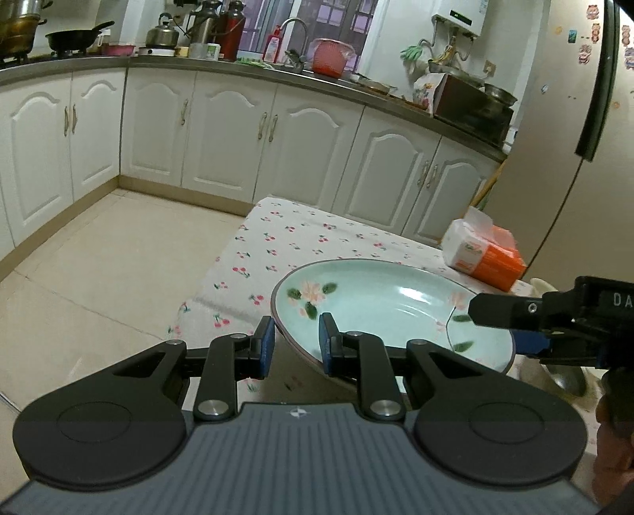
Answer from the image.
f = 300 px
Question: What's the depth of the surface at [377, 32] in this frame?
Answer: About 133.6 cm.

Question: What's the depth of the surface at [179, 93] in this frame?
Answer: About 112.7 cm.

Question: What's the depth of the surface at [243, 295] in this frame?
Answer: About 25.3 cm.

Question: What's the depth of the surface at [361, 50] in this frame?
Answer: About 144.4 cm.

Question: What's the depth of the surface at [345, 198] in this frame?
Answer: About 141.1 cm.

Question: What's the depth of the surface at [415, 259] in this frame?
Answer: About 39.9 cm.

